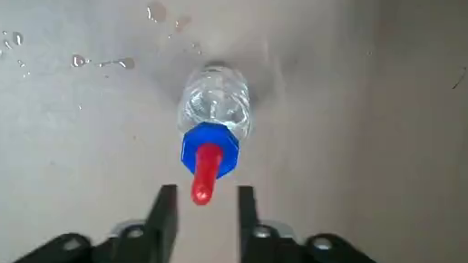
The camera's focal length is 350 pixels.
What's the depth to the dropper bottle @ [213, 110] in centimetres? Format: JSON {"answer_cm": 23.3}
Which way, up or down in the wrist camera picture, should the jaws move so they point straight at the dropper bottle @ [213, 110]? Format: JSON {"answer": "up"}
